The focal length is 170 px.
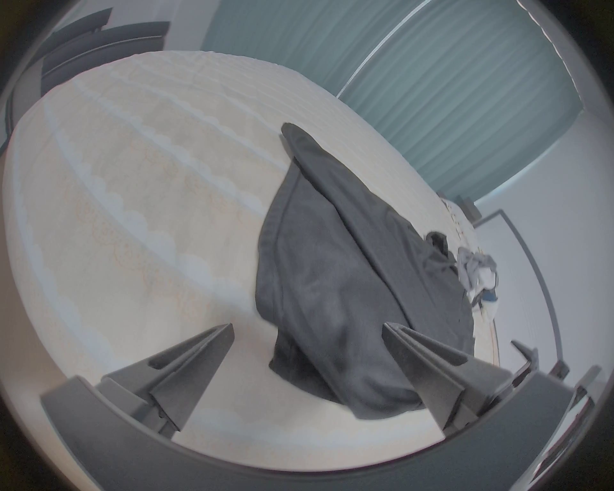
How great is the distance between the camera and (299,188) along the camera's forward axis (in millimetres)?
182

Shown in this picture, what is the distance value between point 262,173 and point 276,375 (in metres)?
0.180

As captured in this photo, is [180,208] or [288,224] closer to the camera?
[180,208]

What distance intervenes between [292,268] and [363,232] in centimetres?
10.4

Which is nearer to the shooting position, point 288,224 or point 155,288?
point 155,288

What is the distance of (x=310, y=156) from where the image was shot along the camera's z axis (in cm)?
20.6

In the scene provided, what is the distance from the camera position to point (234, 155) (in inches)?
6.19

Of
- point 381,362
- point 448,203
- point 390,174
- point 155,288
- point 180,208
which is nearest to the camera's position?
point 155,288

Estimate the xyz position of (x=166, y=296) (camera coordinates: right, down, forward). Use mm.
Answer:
(-83, 30, 78)

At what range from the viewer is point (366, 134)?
61.3 cm

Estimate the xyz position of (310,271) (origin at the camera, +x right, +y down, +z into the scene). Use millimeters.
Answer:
(4, 22, 139)

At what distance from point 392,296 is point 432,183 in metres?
1.790

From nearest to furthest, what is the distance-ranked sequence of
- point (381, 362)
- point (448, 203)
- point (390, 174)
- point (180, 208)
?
point (180, 208)
point (381, 362)
point (390, 174)
point (448, 203)

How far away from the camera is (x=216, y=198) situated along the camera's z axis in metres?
0.126

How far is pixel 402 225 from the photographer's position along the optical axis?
265mm

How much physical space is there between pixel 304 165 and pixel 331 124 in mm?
316

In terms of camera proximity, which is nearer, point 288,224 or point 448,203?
point 288,224

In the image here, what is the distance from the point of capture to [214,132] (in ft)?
0.517

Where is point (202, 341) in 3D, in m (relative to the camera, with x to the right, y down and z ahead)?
(-0.050, 0.046, 0.065)

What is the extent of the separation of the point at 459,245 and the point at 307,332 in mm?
1051

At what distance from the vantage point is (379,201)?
26.2cm

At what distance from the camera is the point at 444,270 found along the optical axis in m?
0.304

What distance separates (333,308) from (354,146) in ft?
1.356
